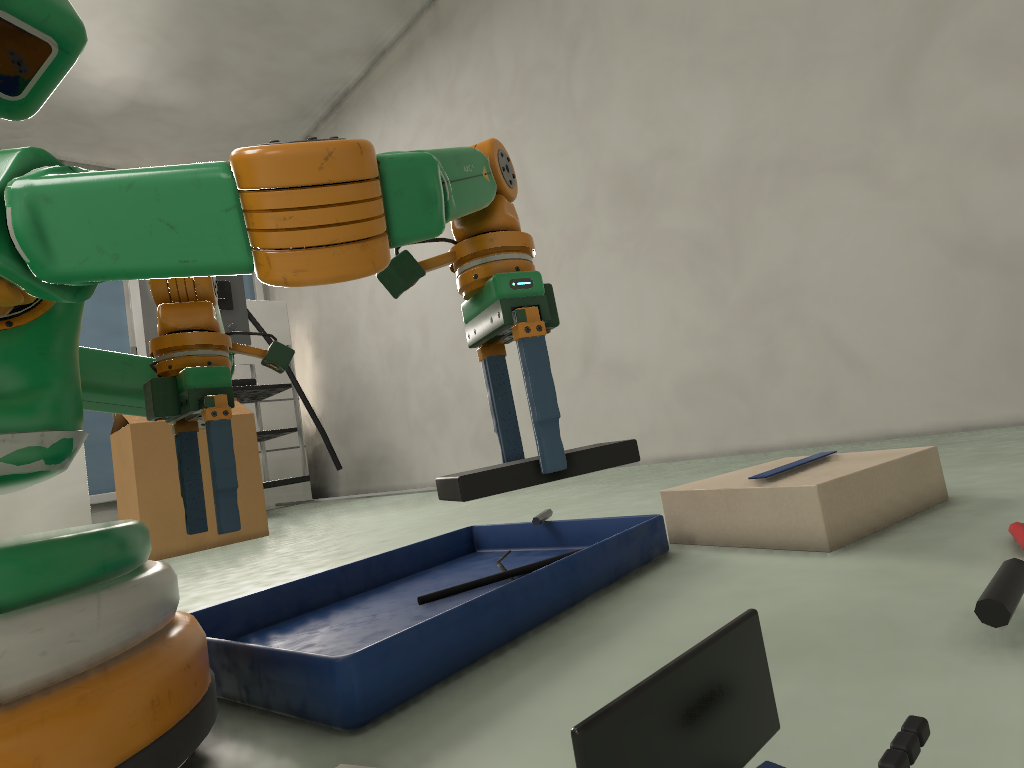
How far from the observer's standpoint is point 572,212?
10.608 ft

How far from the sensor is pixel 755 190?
8.296ft

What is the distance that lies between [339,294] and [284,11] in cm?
200.0

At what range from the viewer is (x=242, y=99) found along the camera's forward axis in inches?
183.78

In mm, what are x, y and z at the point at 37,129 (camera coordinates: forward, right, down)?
(4621, -3563, -1911)

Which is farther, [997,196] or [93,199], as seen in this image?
[997,196]

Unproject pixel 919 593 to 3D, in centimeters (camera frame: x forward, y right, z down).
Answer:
(60.6, 40.2, 20.6)

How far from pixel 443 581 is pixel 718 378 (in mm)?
2006

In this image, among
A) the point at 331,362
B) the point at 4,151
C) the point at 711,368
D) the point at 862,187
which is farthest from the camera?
the point at 331,362

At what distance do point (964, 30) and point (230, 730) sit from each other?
269.0 cm

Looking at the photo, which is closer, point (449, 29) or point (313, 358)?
point (449, 29)

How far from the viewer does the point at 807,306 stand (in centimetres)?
240.6

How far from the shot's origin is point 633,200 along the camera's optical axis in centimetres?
295.7

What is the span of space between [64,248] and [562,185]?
10.329ft

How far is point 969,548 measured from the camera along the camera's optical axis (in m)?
0.729

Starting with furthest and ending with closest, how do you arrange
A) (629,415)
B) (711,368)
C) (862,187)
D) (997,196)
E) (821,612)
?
(629,415)
(711,368)
(862,187)
(997,196)
(821,612)

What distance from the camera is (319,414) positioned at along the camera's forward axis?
5430 mm

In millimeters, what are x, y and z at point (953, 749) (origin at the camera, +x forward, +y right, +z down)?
(349, 250, 207)

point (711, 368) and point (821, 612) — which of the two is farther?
point (711, 368)

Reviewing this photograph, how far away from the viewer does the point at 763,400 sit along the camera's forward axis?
2.552m

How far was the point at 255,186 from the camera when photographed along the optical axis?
0.954 ft

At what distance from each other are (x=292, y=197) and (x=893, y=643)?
0.553 m

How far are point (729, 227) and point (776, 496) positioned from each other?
2011 millimetres
